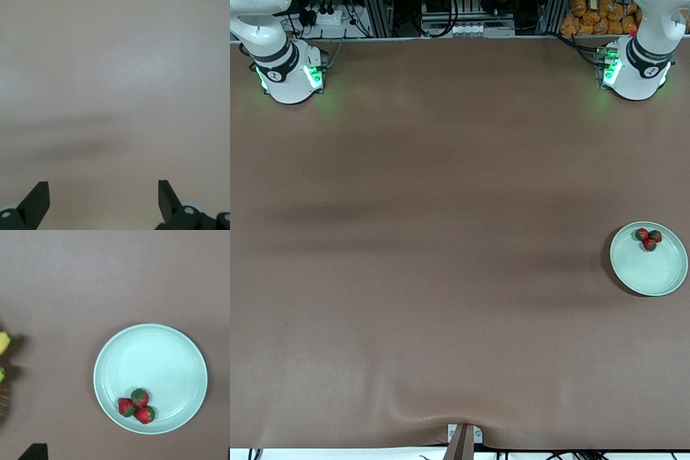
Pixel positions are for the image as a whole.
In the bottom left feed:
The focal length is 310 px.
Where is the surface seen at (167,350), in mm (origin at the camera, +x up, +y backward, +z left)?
(-9, -536, -94)

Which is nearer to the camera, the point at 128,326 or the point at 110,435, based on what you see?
the point at 128,326

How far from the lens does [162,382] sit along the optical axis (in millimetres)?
546

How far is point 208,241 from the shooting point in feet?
1.653

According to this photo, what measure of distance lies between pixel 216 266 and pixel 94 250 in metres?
0.210

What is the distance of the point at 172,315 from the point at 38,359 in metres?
0.256

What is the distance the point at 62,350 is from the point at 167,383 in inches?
7.80

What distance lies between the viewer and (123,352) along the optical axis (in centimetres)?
54.8

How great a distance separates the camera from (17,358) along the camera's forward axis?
1.912ft

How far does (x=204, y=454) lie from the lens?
56.1 centimetres

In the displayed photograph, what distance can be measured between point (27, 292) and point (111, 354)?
0.602 feet

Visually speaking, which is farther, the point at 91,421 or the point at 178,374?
the point at 91,421

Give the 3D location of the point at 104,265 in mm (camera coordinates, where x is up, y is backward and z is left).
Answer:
(136, -535, 17)

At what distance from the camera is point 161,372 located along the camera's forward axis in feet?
1.785

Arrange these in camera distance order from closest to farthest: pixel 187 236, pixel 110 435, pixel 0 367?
pixel 187 236, pixel 0 367, pixel 110 435

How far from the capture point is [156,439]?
0.570 meters

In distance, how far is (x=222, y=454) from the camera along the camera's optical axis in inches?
21.90
